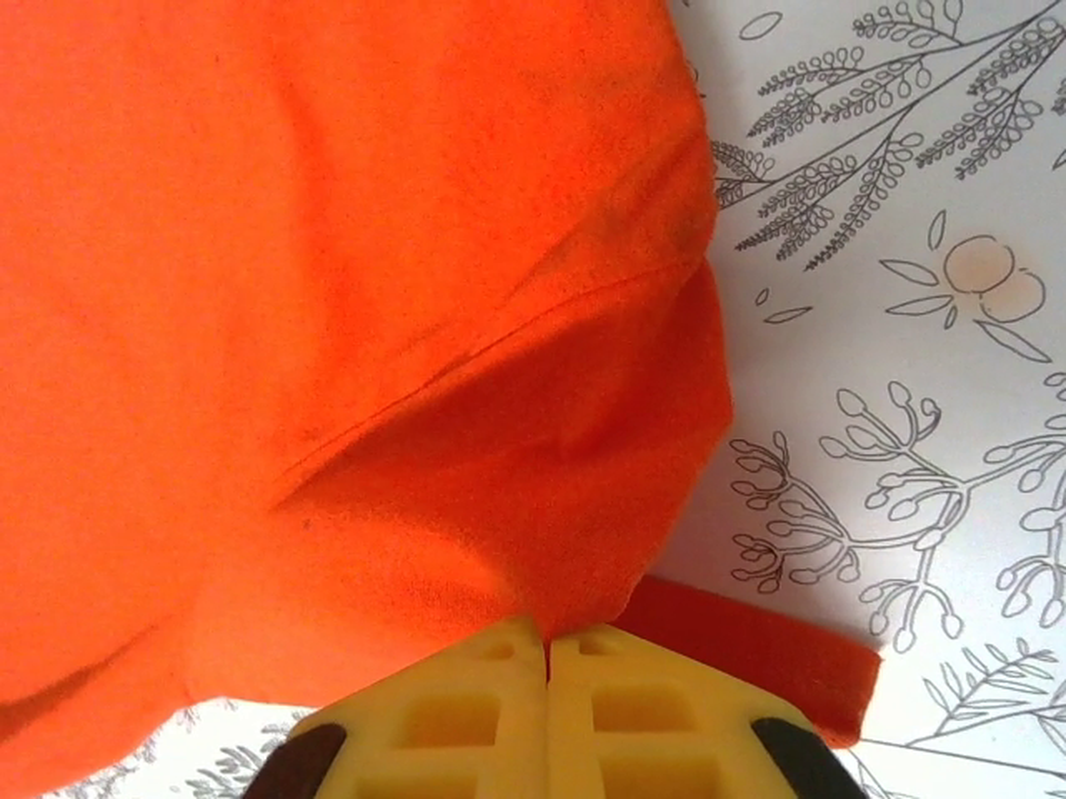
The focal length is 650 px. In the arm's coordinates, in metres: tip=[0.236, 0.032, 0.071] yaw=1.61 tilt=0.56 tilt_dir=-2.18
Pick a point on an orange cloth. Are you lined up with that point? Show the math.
Orange cloth: pixel (363, 373)
Spot straight below the gripper: (663, 527)
Error right in the image ≈ -0.084 m
Error up in the image ≈ 0.034 m
Image right, in the arm's axes = (cos(yaw), sin(yaw)) = (cos(1.61), sin(1.61)) = (-0.039, 0.999)
Image up, in the arm's axes = (-sin(yaw), cos(yaw)) = (-0.999, -0.039)
Move = error right · image right + error up · image up = -0.084 · (-0.039, 0.999) + 0.034 · (-0.999, -0.039) = (-0.031, -0.085) m
New position = tip + move = (0.236, 0.032) + (-0.031, -0.085) = (0.205, -0.053) m
Distance to move = √((-0.031)² + (-0.085)²) = 0.090 m
Lined up (within 0.02 m)? 0.090 ≥ 0.02, so no
